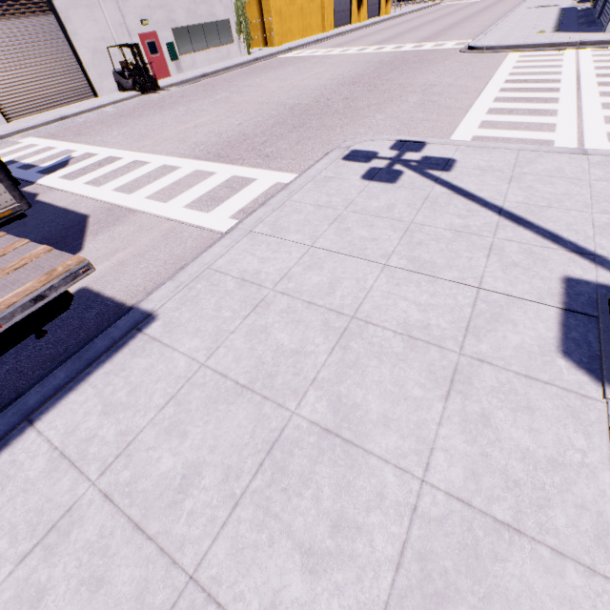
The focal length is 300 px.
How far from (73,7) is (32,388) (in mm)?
22493

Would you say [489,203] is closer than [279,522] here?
No

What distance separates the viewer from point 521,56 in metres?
15.4

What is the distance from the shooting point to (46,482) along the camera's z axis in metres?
2.77

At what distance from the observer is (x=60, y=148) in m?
11.9

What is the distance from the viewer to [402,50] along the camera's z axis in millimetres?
20703

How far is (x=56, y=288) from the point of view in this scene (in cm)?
249

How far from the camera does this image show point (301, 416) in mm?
2971

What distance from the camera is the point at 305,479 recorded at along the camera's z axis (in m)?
2.58

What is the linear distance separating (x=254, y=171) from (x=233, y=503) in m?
7.77

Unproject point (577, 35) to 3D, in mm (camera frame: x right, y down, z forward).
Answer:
(14721, -14566, 16500)

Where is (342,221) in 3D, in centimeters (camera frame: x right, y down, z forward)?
(67, -148, 542)

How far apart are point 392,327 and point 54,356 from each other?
4550 millimetres

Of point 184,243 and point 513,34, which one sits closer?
point 184,243

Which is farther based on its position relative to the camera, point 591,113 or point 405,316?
point 591,113

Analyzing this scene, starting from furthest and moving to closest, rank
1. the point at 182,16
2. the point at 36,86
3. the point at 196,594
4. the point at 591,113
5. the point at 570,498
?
the point at 182,16 → the point at 36,86 → the point at 591,113 → the point at 570,498 → the point at 196,594

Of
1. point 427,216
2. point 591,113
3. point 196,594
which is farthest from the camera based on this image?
point 591,113

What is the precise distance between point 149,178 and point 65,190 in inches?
94.7

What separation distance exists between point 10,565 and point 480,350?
4.55 meters

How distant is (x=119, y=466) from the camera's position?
9.22 ft

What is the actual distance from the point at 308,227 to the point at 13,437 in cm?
468

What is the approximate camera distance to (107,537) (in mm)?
2432

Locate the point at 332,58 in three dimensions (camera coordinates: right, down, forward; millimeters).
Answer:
(1915, -17368, 21500)
